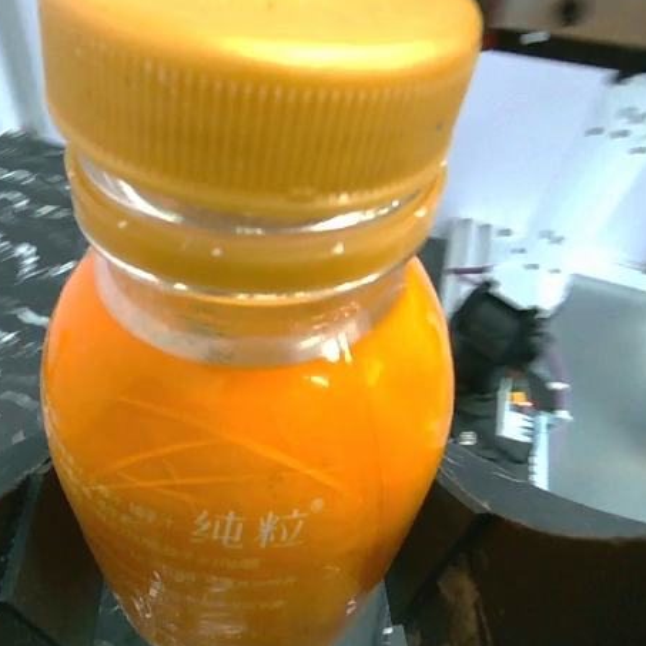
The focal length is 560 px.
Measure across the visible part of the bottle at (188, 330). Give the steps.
Physical span ≈ 5.8 cm
Opposite edges: (49, 330), (447, 330)
Span in pixels = 447 − 49 = 398 px
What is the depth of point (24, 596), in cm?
7.9
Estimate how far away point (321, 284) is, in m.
0.057
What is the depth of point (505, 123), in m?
0.723
